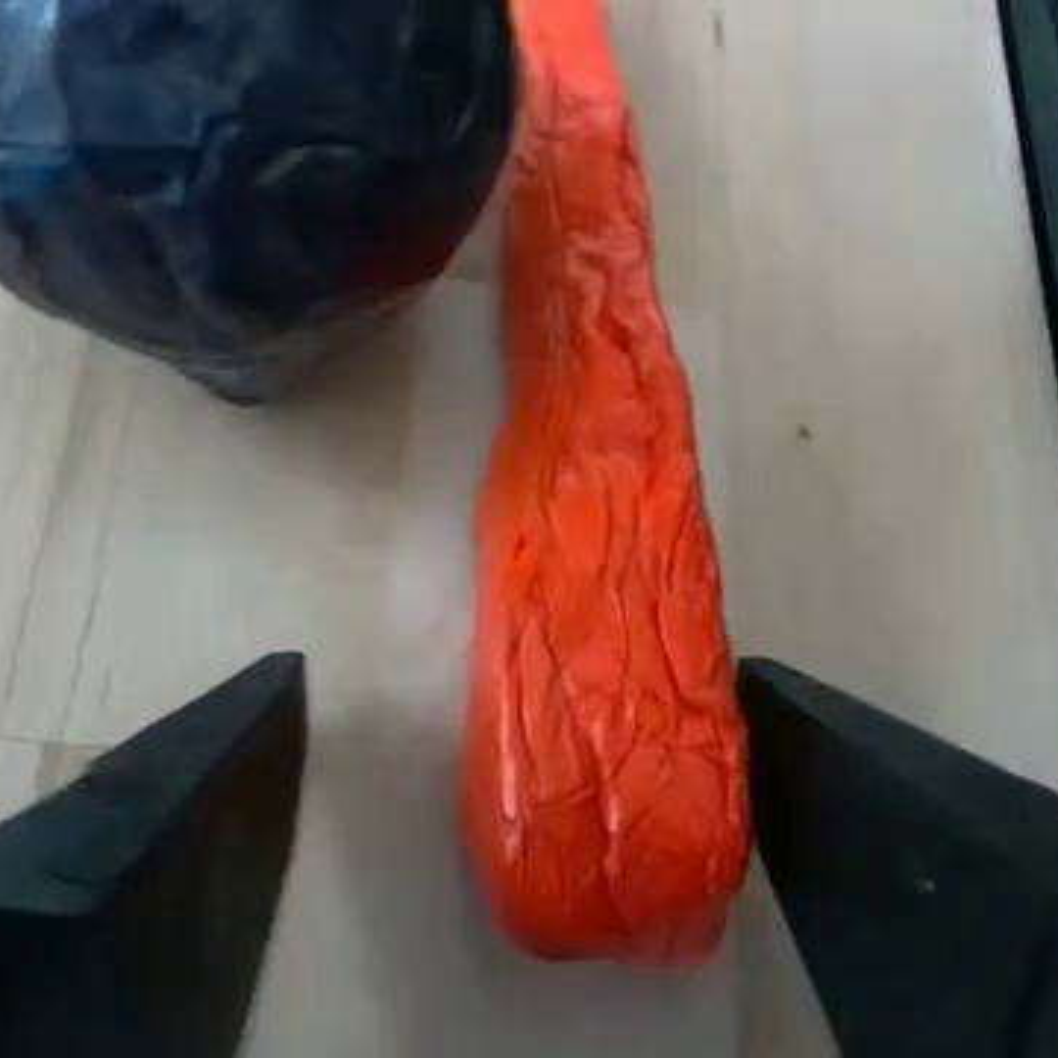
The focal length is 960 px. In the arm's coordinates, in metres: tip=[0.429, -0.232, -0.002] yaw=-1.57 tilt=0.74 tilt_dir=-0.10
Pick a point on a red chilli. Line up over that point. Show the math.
Red chilli: pixel (606, 592)
Where the gripper would land: (538, 704)
Error right in the image ≈ 0.004 m
Error up in the image ≈ 0.006 m
Image right, in the arm's axes = (cos(yaw), sin(yaw)) = (cos(-1.57), sin(-1.57)) = (0.001, -1.000)
Image up, in the arm's axes = (-sin(yaw), cos(yaw)) = (1.000, 0.001)
Move = error right · image right + error up · image up = 0.004 · (0.001, -1.000) + 0.006 · (1.000, 0.001) = (0.006, -0.004) m
Target = tip + move = (0.429, -0.232) + (0.006, -0.004) = (0.435, -0.236) m
Distance to move = √(0.006² + (-0.004)²) = 0.007 m
Lined up already (within 0.02 m)? 0.007 < 0.02, so yes
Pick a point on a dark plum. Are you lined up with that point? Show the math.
Dark plum: pixel (195, 160)
Where the gripper would land: (538, 704)
Error right in the image ≈ -0.035 m
Error up in the image ≈ 0.033 m
Image right, in the arm's axes = (cos(yaw), sin(yaw)) = (cos(-1.57), sin(-1.57)) = (0.001, -1.000)
Image up, in the arm's axes = (-sin(yaw), cos(yaw)) = (1.000, 0.001)
Move = error right · image right + error up · image up = -0.035 · (0.001, -1.000) + 0.033 · (1.000, 0.001) = (0.033, 0.035) m
Target = tip + move = (0.429, -0.232) + (0.033, 0.035) = (0.462, -0.197) m
Distance to move = √(0.033² + 0.035²) = 0.048 m
Lined up (within 0.02 m)? 0.048 ≥ 0.02, so no
